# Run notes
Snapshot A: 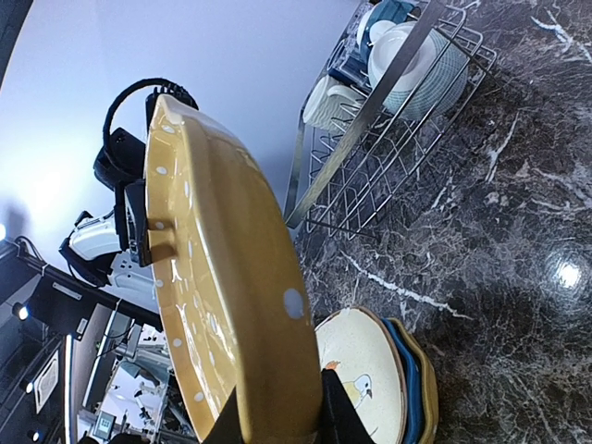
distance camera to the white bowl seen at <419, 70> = 24.7cm
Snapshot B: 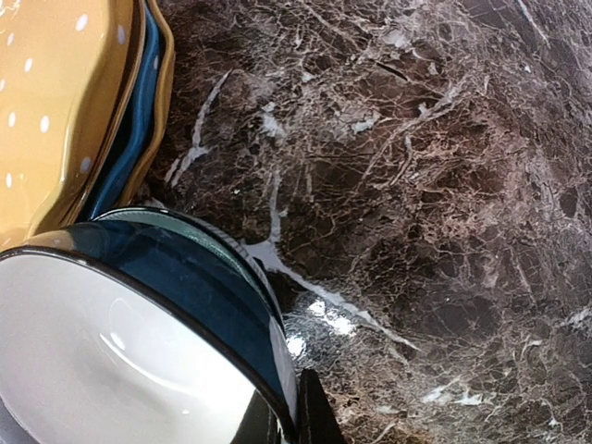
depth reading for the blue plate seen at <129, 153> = 12.3cm
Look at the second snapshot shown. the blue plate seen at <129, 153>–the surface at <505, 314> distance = 21.2cm
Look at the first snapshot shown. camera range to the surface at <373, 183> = 45.3cm
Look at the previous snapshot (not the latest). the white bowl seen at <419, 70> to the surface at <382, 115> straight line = 27.6cm
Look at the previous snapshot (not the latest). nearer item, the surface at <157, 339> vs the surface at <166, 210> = the surface at <166, 210>
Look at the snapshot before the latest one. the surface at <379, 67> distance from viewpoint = 27.0cm
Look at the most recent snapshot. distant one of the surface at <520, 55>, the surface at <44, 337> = the surface at <520, 55>
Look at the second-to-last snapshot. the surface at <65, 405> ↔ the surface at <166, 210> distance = 579.1cm
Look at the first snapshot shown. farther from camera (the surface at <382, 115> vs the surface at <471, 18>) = the surface at <382, 115>
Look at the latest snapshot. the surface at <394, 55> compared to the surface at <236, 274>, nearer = the surface at <236, 274>
